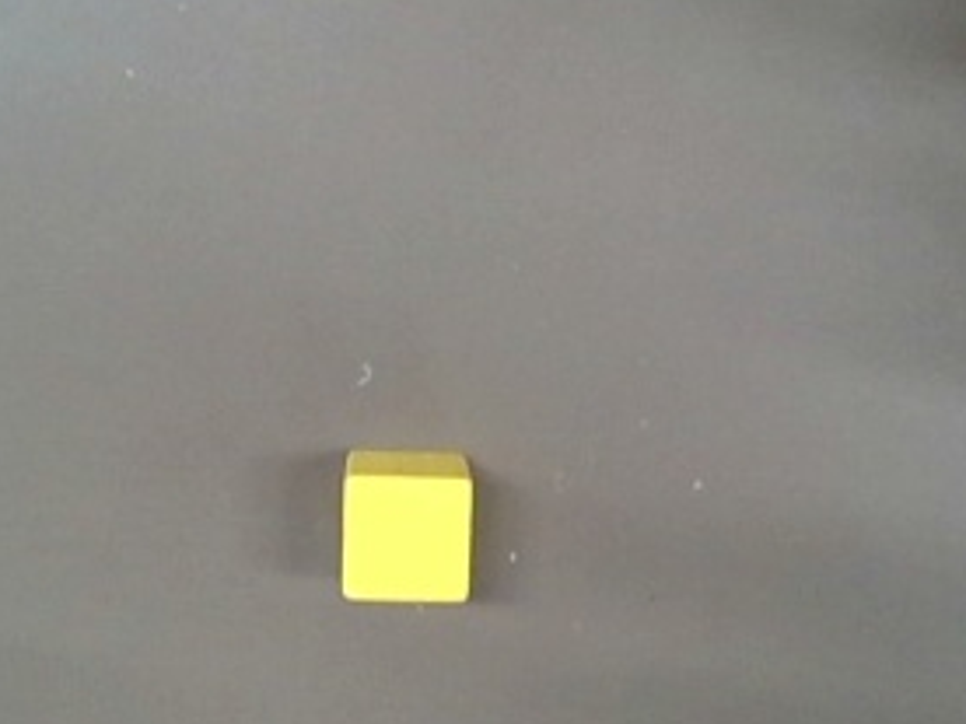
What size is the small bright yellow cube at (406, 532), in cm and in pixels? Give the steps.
Physical size ~ 5.8 cm
Opposite edges: (406, 452), (406, 599)
Size in pixels = 599 - 452 = 147 px
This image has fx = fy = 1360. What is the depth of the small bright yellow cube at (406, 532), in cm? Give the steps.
Distance = focal length * physical size / size in pixels = 1360 * 5.8 / 147 = 53.7 cm
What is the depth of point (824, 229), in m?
0.565
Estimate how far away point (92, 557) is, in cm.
58.0
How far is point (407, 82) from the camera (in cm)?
55.9
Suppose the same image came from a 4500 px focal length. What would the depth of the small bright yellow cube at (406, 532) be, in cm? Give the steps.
Distance = focal length * physical size / size in pixels = 4500 * 5.8 / 147 = 177.6 cm
